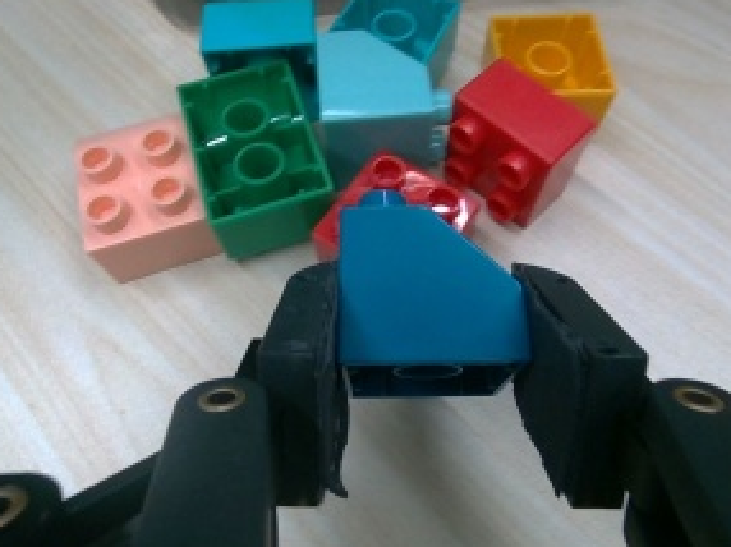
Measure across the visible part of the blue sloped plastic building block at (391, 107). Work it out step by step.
Real size ~ 3.4 cm
Edges: (320, 110), (450, 105)
Apparent size = sqrt((450 - 320)**2 + (110 - 105)**2) = 130 px
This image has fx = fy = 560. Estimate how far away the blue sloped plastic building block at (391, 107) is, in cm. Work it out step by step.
Distance = focal length * real size / apparent size = 560 * 3.4 / 130 = 14.6 cm
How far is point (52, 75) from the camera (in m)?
0.19
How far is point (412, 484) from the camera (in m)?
0.13
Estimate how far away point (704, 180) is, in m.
0.17
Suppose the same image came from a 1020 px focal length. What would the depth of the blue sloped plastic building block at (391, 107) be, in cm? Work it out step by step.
Distance = focal length * real size / apparent size = 1020 * 3.4 / 130 = 26.7 cm
